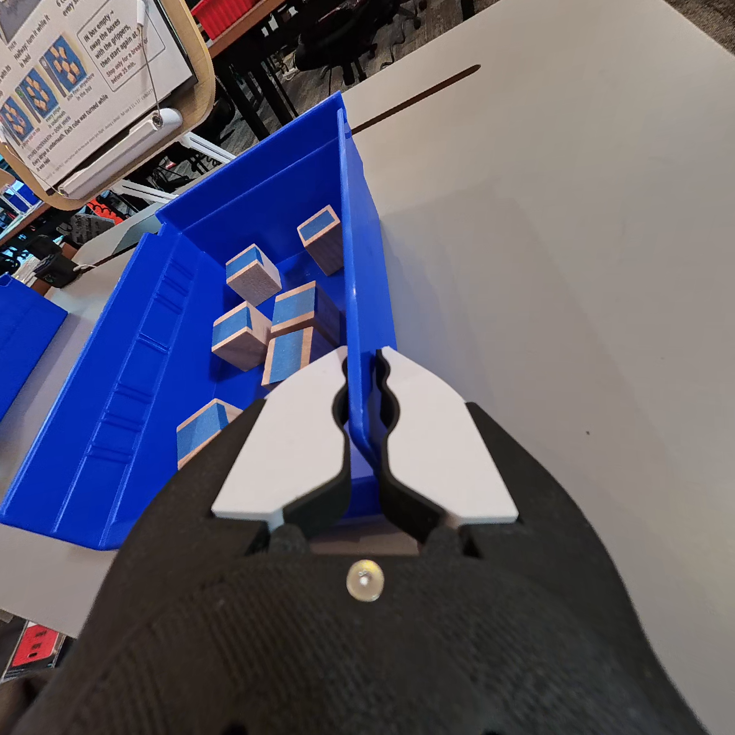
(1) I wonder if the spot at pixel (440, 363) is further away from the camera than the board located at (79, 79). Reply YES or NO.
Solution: NO.
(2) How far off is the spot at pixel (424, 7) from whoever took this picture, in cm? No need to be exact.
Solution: 273 cm.
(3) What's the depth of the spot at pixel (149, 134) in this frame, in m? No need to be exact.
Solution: 0.34 m.
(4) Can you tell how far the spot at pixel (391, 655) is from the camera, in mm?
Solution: 43 mm.
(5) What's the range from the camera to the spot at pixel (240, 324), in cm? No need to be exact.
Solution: 25 cm.
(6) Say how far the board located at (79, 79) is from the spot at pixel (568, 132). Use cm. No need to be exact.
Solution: 49 cm.
